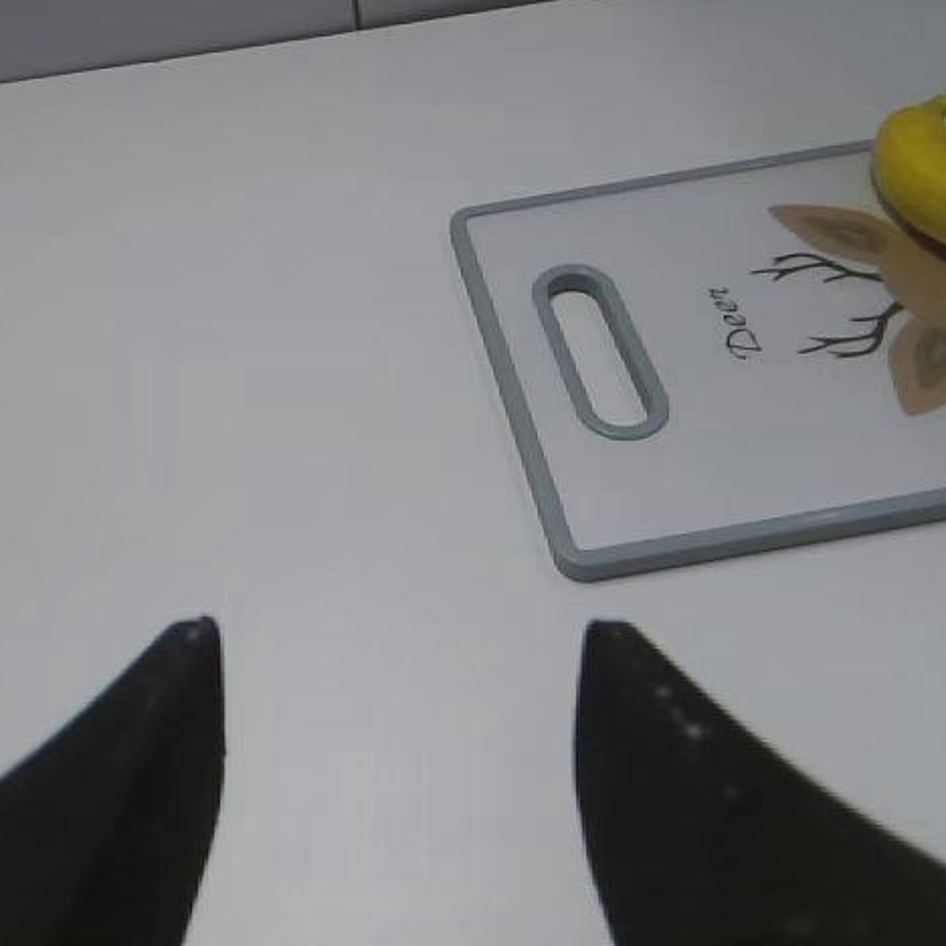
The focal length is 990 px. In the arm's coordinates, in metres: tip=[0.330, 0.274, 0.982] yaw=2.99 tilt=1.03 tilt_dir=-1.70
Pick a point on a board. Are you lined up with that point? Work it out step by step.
Board: at (536, 463)
Spot straight below the gripper: below the image
Error right in the image: about 0.053 m
Error up in the image: about 0.198 m
Image right, in the arm's axes = (cos(yaw), sin(yaw)) = (cos(2.99), sin(2.99)) = (-0.989, 0.151)
Image up, in the arm's axes = (-sin(yaw), cos(yaw)) = (-0.151, -0.989)
Move = error right * image right + error up * image up = 0.053 * (-0.989, 0.151) + 0.198 * (-0.151, -0.989) = (-0.082, -0.188) m
New position = tip + move = (0.330, 0.274) + (-0.082, -0.188) = (0.248, 0.086) m
Distance to move = sqrt((-0.082)^2 + (-0.188)^2) = 0.205 m
Lined up (within 0.02 m)? 0.205 >= 0.02, so no
